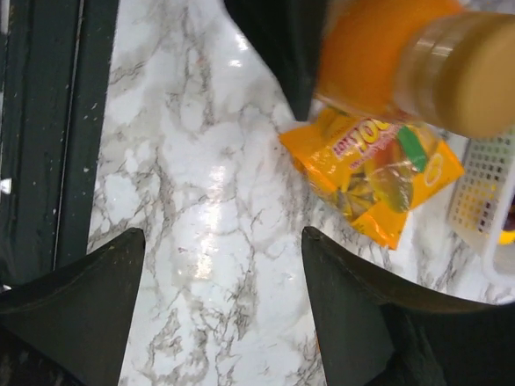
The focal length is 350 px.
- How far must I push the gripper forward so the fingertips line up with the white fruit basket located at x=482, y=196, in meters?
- 0.168 m.
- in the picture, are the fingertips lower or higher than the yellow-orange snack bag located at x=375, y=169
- Lower.
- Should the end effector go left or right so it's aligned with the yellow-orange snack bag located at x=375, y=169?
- Right.
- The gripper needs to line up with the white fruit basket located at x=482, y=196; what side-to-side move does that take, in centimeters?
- 29.7 cm to the right.
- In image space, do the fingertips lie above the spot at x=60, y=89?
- No.
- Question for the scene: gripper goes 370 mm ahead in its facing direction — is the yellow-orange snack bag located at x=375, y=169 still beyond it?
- No.
